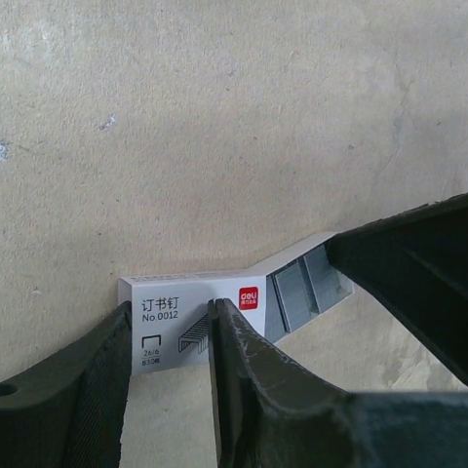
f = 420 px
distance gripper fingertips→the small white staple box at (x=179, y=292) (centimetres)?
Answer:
0.8
